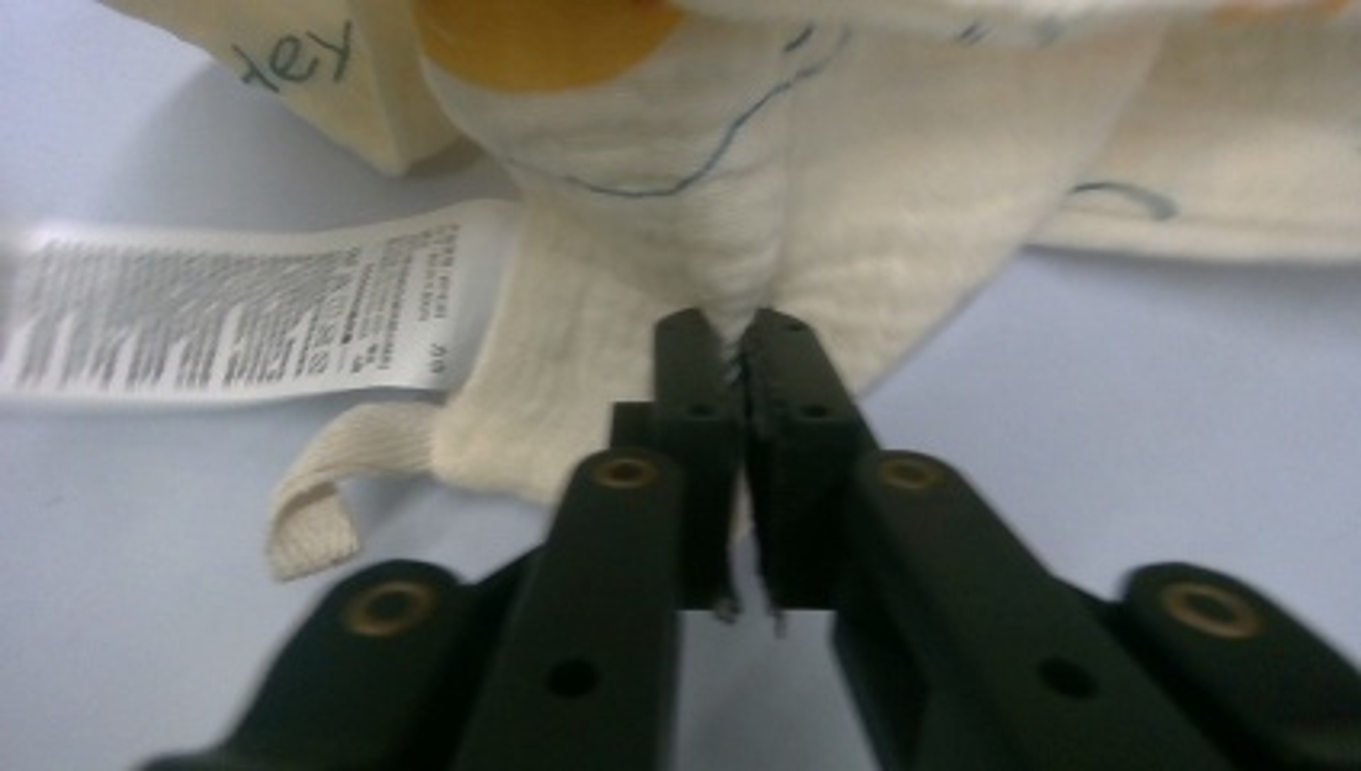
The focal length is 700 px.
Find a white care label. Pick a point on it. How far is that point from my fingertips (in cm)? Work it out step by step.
Where the fingertips would meet: at (742, 398), depth ≈ 11.2 cm
White care label: at (226, 303), depth ≈ 11.3 cm
Forward = object depth − fingertip depth = 11.3 − 11.2 = 0.1 cm
Right of the fingertips ≈ -8.4 cm
Down from the fingertips ≈ -1.5 cm
Total distance = √(forward² + right² + down²) = √(0.1² + (-8.4)² + (-1.5)²) = 8.5 cm
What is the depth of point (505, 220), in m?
0.107
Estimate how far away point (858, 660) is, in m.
0.076
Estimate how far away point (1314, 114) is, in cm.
10.7
